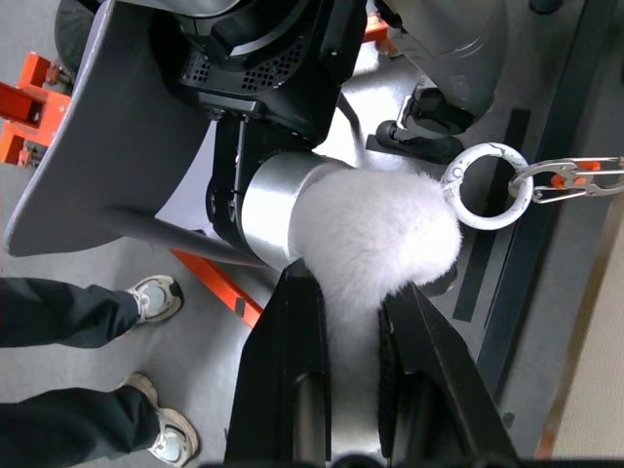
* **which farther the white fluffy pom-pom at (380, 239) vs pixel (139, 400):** pixel (139, 400)
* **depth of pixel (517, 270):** 69.5 centimeters
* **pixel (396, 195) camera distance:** 7.7 centimeters
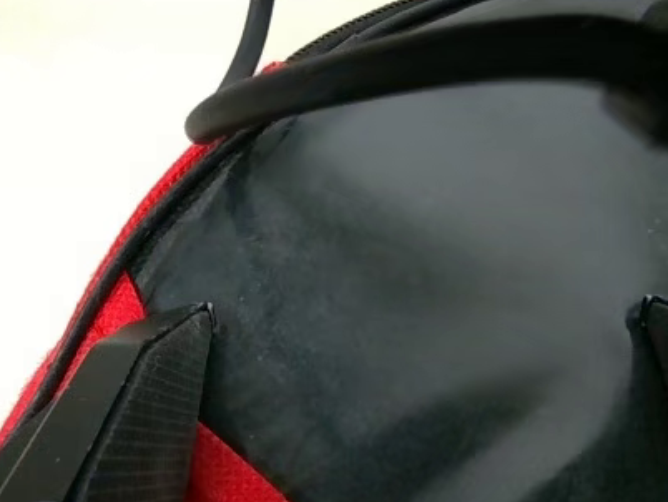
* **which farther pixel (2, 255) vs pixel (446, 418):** pixel (2, 255)
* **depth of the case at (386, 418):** 9.5 centimeters
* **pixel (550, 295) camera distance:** 10.3 centimeters
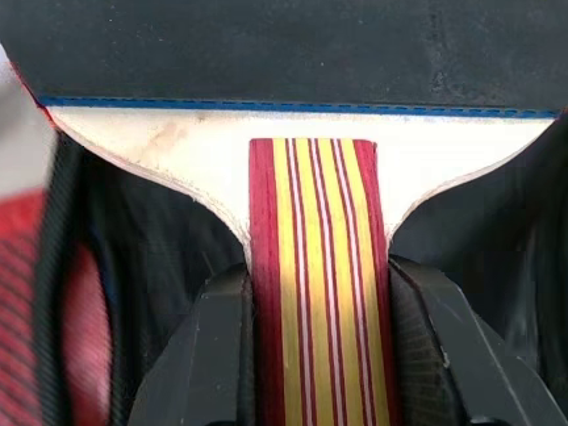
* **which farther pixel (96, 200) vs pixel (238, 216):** pixel (96, 200)
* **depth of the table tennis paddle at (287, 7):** 11.5 centimeters
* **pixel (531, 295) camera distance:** 14.7 centimeters
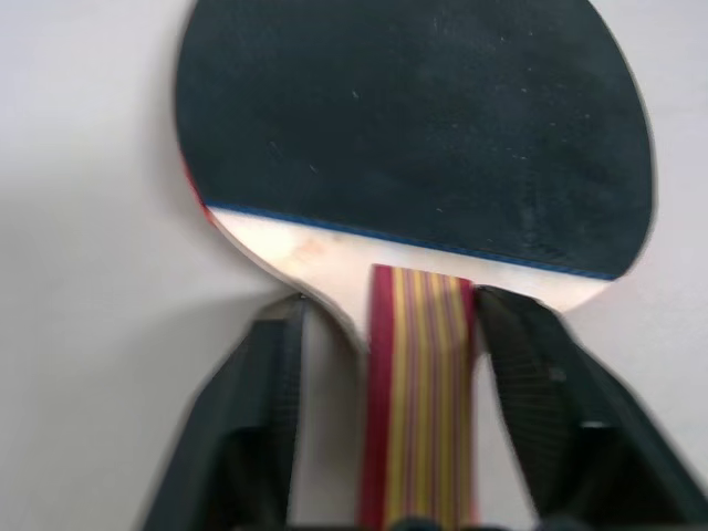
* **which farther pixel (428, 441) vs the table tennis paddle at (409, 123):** the table tennis paddle at (409, 123)
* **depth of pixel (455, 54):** 14.8 centimeters
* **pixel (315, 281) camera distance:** 10.9 centimeters
